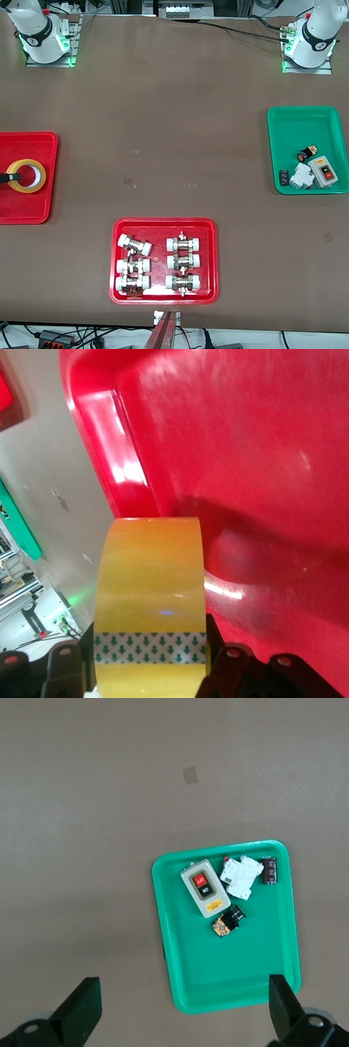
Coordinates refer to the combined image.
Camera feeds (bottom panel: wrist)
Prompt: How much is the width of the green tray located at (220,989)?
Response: 27 centimetres.

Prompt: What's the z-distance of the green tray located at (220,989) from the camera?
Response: 60 centimetres.

